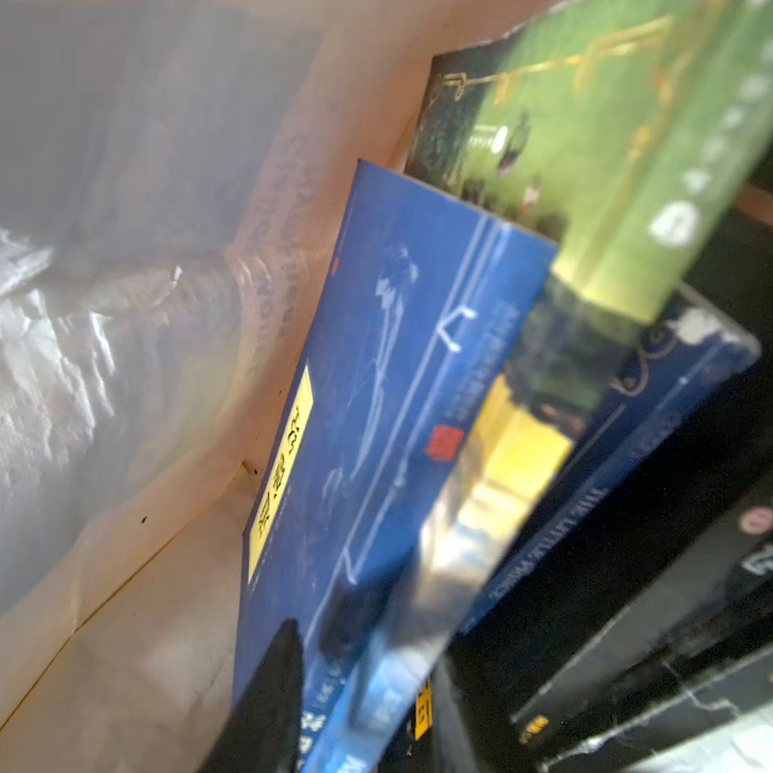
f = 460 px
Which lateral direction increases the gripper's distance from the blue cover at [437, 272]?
left
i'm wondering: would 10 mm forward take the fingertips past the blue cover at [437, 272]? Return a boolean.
false
